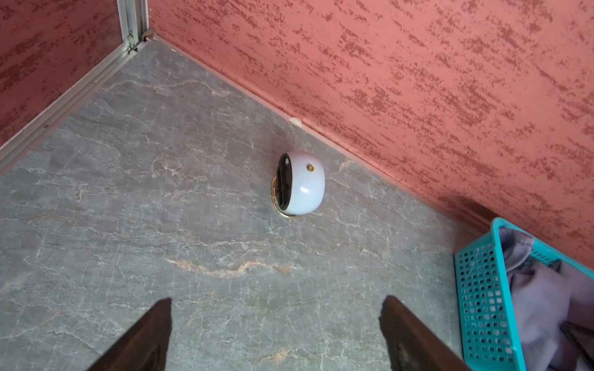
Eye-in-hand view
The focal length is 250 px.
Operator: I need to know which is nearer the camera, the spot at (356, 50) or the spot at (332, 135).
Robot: the spot at (356, 50)
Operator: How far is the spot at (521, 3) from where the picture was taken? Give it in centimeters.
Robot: approximately 28.6cm
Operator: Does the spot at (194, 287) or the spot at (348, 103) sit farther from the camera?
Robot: the spot at (348, 103)
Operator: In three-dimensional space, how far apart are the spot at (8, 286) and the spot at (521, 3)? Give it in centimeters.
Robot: approximately 61.8cm
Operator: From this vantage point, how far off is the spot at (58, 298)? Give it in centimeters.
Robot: approximately 24.7cm
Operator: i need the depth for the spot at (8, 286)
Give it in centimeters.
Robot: approximately 23.2cm
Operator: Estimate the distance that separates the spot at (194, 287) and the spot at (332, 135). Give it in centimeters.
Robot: approximately 37.0cm
